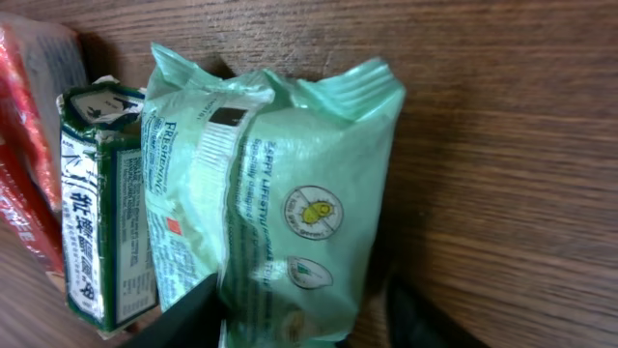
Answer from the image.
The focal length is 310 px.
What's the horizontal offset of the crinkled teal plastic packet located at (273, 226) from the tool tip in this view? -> left by 0.7 cm
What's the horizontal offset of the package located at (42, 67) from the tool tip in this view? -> left by 9.7 cm
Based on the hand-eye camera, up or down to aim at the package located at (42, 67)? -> up
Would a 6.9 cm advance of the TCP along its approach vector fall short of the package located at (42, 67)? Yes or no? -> no
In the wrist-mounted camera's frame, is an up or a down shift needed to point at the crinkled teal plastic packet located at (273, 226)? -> up
